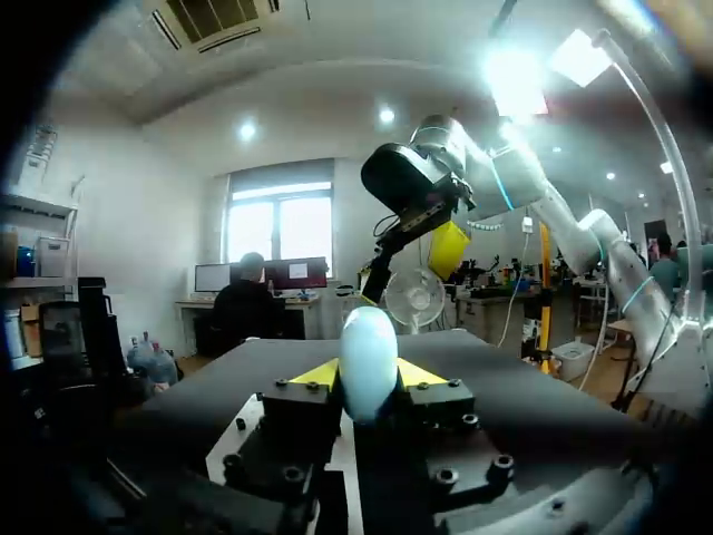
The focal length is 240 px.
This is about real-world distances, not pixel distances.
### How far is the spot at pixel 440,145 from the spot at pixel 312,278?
7.5 ft

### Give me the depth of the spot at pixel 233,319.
4.8 ft

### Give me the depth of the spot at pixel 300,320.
6.8 ft

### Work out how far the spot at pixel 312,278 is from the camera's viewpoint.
8.0 ft

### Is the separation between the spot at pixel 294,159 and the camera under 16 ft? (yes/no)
Yes

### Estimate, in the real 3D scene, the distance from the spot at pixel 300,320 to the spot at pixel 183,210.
6.9 ft

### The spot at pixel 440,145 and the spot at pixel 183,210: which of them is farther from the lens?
The spot at pixel 183,210

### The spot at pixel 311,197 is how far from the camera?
9.4 ft

